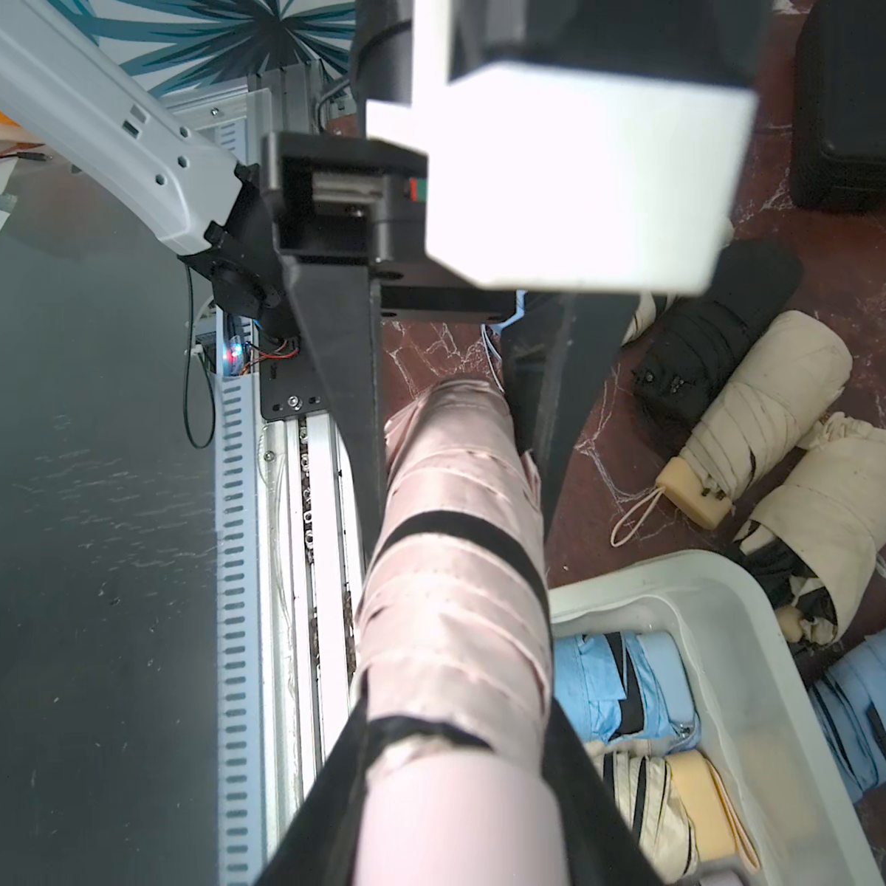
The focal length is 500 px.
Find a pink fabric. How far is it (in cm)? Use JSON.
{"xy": [458, 816], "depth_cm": 5.5}
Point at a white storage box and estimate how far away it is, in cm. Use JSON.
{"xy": [813, 844], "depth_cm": 23.7}
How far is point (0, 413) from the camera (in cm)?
50.9
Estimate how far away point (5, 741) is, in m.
0.418
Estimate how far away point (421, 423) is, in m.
0.140
